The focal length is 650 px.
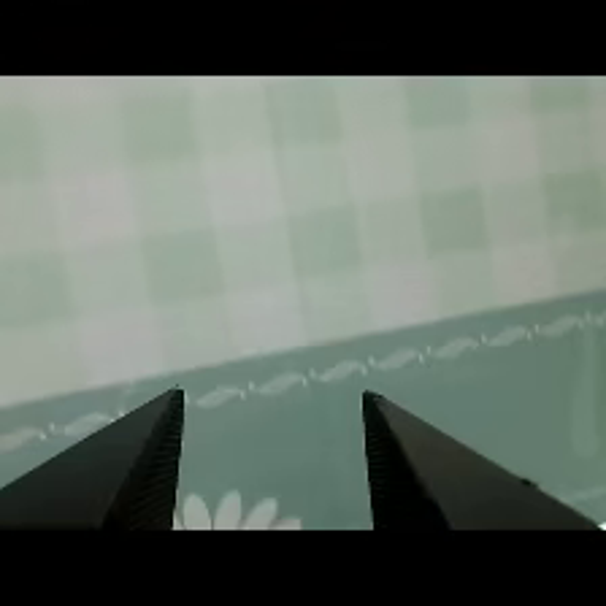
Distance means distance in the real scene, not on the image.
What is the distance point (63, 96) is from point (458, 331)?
0.248 m

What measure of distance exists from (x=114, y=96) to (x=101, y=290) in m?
0.100

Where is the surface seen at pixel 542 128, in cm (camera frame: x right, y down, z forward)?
(15.2, -10.8, 37.9)

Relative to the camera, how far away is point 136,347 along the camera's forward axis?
0.338 metres

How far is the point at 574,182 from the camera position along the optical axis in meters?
0.385

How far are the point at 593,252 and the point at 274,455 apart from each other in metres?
0.225

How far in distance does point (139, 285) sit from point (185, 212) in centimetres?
4.5

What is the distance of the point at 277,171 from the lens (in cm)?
34.9

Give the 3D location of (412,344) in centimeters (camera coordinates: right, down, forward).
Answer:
(7.4, 1.8, 36.9)

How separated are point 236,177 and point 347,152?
6.3cm

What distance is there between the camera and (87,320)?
33.2 cm

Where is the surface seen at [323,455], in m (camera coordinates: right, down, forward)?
(0.023, 0.079, 0.361)

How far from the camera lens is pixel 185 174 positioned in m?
0.339

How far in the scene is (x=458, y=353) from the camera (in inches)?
14.77

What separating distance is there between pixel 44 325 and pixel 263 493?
0.146 metres

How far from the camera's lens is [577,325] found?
1.279ft

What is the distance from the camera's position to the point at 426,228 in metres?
0.368

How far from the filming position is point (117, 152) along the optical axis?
1.090 ft
